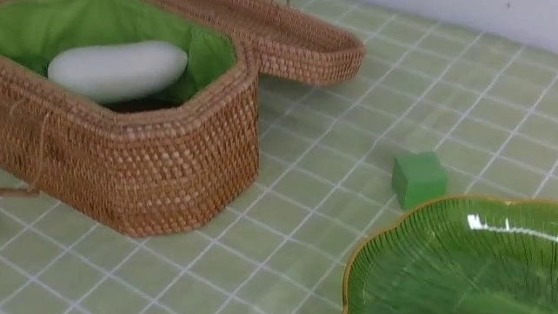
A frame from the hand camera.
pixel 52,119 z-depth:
61 cm
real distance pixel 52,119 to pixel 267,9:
31 cm
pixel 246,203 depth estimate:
70 cm
